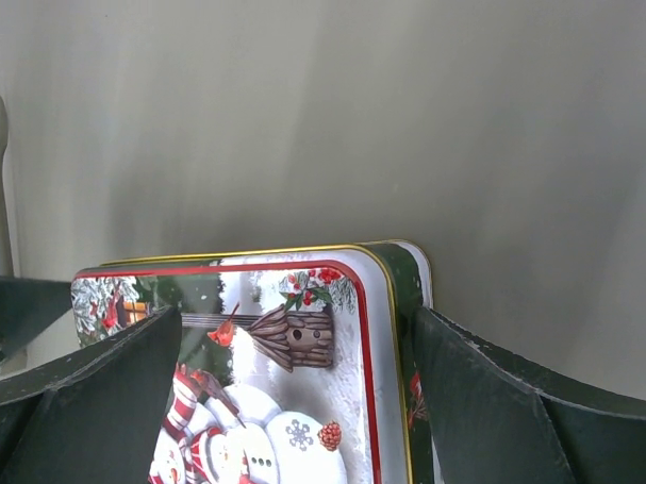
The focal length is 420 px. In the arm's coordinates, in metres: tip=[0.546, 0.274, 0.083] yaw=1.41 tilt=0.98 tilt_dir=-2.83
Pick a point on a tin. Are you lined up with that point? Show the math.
Tin: at (297, 410)
Spot straight below the gripper: (294, 315)
Offset right in the image ≈ 0.007 m
Offset up in the image ≈ -0.030 m
Image right, in the arm's axes = (cos(yaw), sin(yaw)) = (cos(1.41), sin(1.41)) = (0.160, 0.987)
Image up, in the arm's axes = (-sin(yaw), cos(yaw)) = (-0.987, 0.160)
Move = offset right × image right + offset up × image up = 0.007 × (0.160, 0.987) + (-0.030) × (-0.987, 0.160) = (0.031, 0.002) m
New position = tip + move = (0.546, 0.274) + (0.031, 0.002) = (0.577, 0.276) m
Length of the move = √(0.031² + 0.002²) = 0.031 m
Lined up (within 0.02 m)? 0.031 ≥ 0.02, so no
